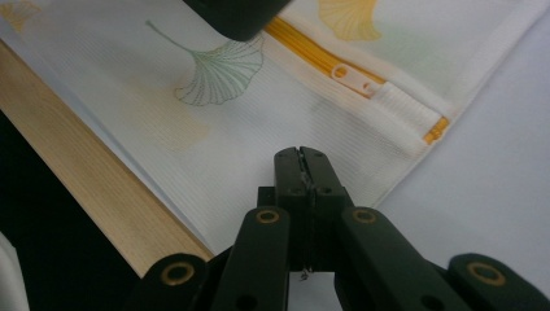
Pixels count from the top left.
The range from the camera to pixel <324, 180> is 7 centimeters.
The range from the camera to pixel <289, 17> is 14 centimeters.
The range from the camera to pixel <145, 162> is 12 centimeters.
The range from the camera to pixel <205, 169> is 12 centimeters.
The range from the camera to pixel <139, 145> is 13 centimeters.
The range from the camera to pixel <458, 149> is 11 centimeters.
